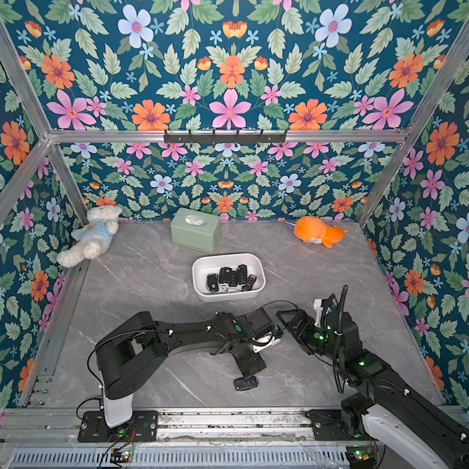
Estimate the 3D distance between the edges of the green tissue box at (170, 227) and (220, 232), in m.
0.194
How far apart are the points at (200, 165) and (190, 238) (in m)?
0.273
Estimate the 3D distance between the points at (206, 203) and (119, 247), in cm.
39.7
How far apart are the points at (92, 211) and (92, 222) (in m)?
0.047
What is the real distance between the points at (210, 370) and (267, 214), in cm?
68.6
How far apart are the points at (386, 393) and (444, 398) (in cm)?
48.2
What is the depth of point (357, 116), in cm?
91.5
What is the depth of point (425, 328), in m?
0.914
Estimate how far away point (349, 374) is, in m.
0.611
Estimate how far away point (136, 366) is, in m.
0.456
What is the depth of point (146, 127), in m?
0.941
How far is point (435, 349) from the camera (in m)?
0.874
